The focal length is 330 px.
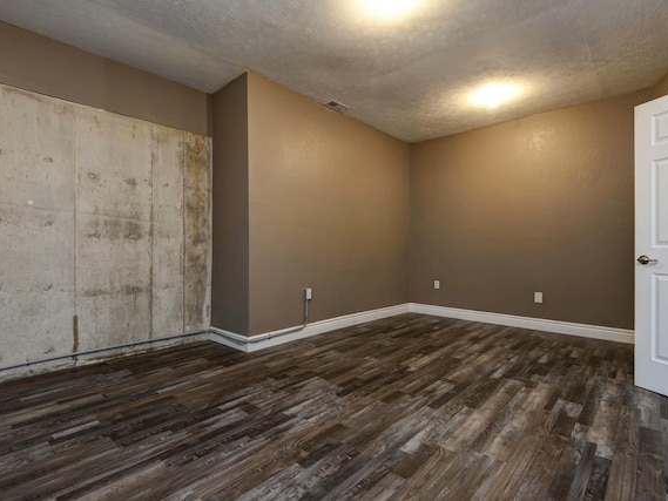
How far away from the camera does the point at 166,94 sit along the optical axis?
11.3 feet

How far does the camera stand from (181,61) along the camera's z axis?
310 centimetres

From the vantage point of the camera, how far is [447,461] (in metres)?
1.58

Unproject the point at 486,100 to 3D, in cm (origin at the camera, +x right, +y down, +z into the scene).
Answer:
(174, -171, 379)

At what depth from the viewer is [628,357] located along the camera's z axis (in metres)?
3.12

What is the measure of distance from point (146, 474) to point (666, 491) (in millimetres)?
2227

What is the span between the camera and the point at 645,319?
245 cm

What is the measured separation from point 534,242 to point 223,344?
3.93m

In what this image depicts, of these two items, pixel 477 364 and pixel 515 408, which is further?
pixel 477 364

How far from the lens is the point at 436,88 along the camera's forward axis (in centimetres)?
353

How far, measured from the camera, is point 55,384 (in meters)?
2.50

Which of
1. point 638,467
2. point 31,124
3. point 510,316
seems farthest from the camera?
point 510,316

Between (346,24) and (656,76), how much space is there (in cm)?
312

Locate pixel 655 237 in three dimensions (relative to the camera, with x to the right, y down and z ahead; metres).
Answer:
(2.32, -0.09, 2.40)

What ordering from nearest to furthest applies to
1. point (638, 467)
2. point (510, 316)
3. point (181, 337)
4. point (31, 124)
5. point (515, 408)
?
point (638, 467), point (515, 408), point (31, 124), point (181, 337), point (510, 316)

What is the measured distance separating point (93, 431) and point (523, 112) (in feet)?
16.7

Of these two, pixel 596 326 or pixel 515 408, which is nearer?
pixel 515 408

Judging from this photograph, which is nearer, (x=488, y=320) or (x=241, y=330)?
(x=241, y=330)

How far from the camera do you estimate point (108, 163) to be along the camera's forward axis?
304 cm

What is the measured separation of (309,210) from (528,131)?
2.98 meters

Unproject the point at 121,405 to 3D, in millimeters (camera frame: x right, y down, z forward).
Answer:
(-1372, 1001, 2168)

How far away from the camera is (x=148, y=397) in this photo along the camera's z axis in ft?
7.50

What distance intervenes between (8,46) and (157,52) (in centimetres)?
103
